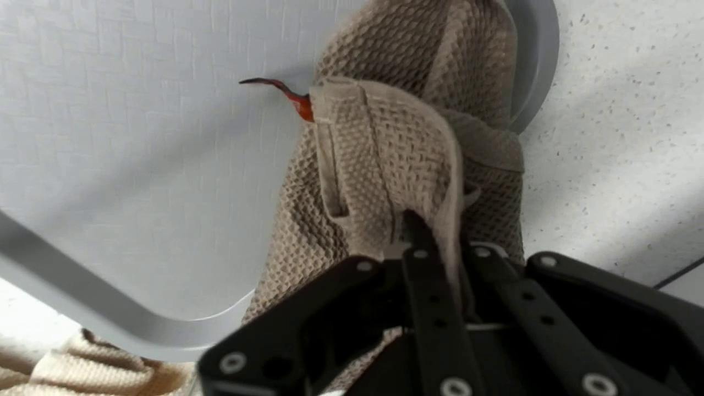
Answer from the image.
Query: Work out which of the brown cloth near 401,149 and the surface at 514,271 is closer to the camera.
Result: The surface at 514,271
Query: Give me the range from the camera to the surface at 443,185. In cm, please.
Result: Approximately 14.4 centimeters
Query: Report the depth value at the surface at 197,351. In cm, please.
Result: Approximately 25.0 centimeters
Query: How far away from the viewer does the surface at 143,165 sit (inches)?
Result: Approximately 8.2 inches
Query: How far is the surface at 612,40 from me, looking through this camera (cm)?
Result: Approximately 23.6 centimeters
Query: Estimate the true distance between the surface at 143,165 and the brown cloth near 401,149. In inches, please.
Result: Approximately 5.5 inches
